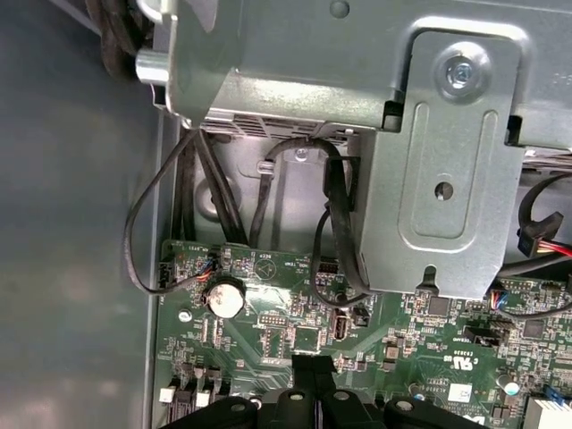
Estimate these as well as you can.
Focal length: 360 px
width across the grey metal bracket at <440, 179>:
2 inches
the grey metal bracket at <440, 179> actual length:
3 inches
the grey metal bracket at <440, 179> depth (from camera):
4 inches
the grey metal bracket at <440, 179> → the motherboard at <424, 346> length:
5 inches
